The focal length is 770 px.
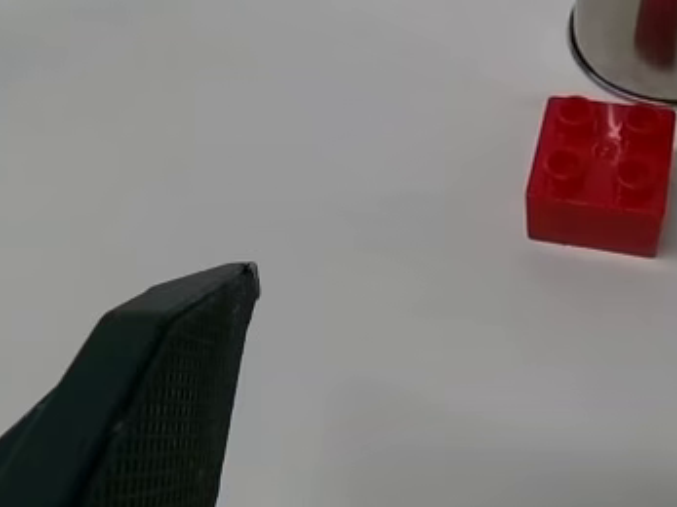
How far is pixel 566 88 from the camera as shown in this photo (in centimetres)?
21.4

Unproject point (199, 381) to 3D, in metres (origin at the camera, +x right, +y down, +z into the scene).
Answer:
(-0.014, 0.013, 0.084)

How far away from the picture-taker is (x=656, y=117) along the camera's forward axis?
0.18 metres

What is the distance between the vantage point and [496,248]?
0.19 metres

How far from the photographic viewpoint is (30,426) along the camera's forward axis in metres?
0.07

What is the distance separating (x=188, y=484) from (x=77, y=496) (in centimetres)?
1.9

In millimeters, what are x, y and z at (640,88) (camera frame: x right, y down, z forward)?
(84, -46, 203)

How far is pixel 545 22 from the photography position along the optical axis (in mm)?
229

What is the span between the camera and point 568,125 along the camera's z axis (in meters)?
0.18

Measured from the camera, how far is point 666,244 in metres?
0.18

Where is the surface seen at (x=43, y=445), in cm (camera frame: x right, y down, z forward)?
(-2.3, 1.5, 6.5)

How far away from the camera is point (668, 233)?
182mm

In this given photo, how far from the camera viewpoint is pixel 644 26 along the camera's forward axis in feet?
0.62
